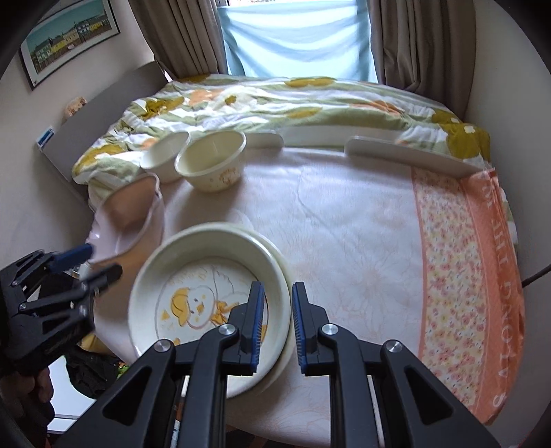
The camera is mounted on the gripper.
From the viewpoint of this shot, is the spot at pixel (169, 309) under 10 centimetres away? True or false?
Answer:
false
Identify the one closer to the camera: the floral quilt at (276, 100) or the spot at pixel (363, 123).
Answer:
spot at pixel (363, 123)
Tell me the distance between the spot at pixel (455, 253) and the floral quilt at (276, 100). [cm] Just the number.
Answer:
94.6
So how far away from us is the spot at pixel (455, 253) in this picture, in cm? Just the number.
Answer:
20.0
